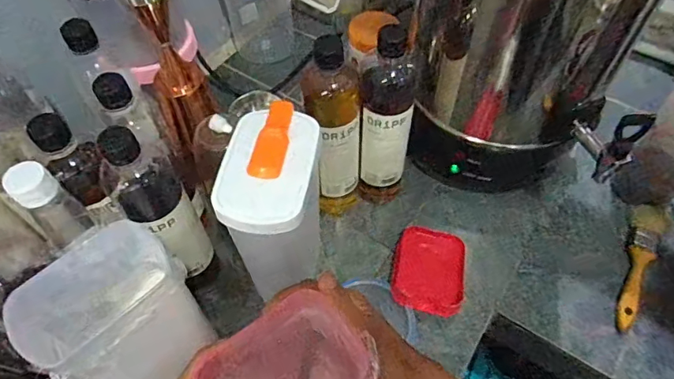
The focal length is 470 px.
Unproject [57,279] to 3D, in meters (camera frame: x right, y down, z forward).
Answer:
(-0.232, 0.075, 0.393)

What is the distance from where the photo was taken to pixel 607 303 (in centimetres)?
60.3

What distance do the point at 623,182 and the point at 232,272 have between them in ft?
1.909

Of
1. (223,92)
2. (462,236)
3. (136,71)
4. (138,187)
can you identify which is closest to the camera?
(138,187)

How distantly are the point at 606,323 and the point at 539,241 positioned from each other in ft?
0.431

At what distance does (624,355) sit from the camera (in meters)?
0.570

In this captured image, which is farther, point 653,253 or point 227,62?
point 227,62

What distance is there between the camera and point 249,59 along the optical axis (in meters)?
0.892

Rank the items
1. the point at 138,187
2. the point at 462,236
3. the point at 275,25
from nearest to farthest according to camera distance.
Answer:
the point at 138,187 → the point at 462,236 → the point at 275,25

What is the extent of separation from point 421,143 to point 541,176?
0.612 ft

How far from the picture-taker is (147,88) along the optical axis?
592 mm

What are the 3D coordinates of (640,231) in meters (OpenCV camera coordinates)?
(0.416, 0.058, 0.648)

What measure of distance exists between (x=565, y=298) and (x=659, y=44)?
573 millimetres

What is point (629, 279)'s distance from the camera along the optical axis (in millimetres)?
623

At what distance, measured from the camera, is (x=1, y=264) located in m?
0.509

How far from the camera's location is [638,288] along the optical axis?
61.0cm

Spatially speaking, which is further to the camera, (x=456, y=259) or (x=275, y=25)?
(x=275, y=25)

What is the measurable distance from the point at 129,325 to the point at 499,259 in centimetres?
47.3

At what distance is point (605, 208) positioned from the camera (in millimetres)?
702

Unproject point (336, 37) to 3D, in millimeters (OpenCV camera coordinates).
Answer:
(-1, -296, 919)

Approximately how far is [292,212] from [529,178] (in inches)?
17.77

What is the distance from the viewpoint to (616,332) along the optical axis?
1.912 feet
